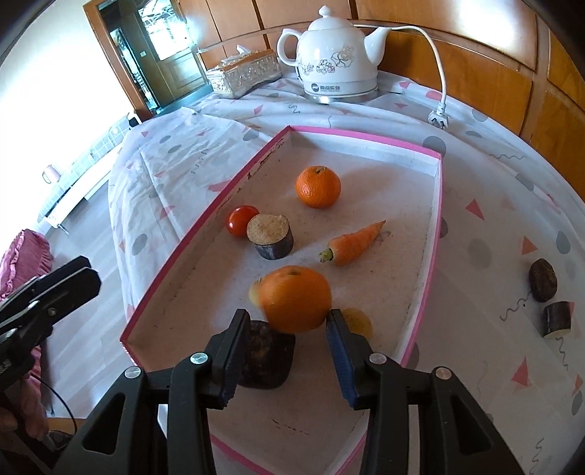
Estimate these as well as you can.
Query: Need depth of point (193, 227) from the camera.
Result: 19.2 cm
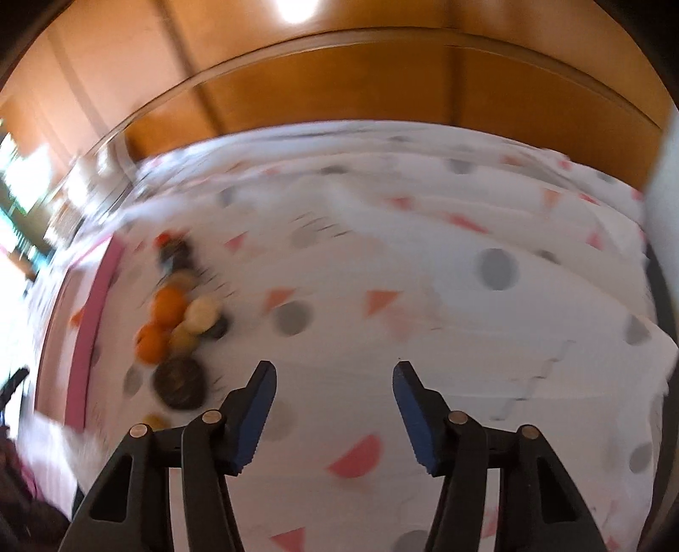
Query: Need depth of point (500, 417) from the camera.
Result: 13.6 cm
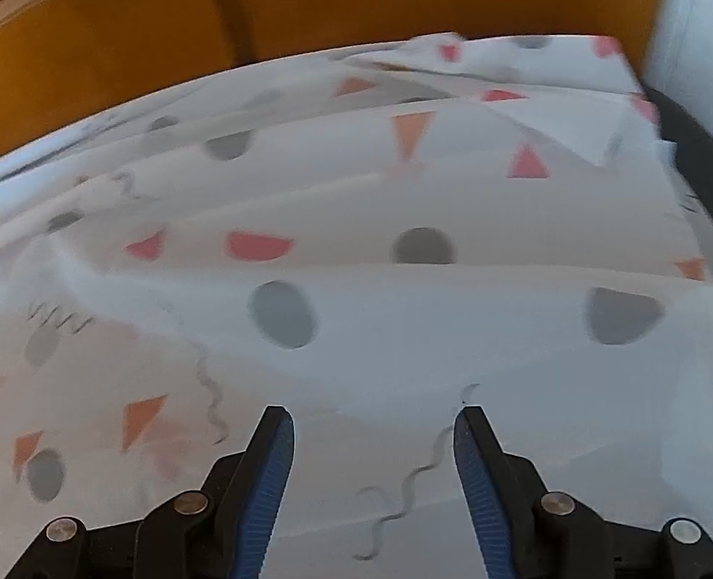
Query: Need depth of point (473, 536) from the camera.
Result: 15.2 cm
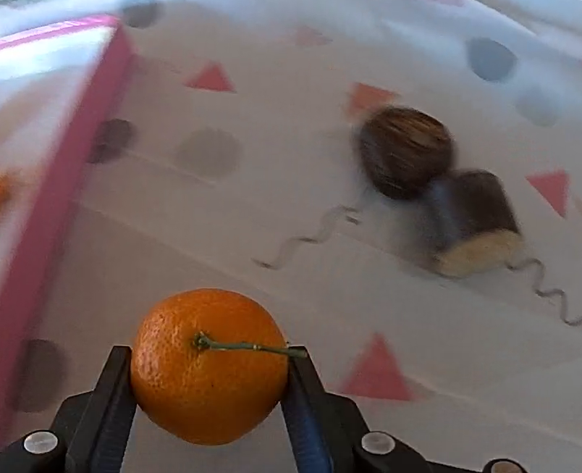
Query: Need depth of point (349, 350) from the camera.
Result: 15.6 cm
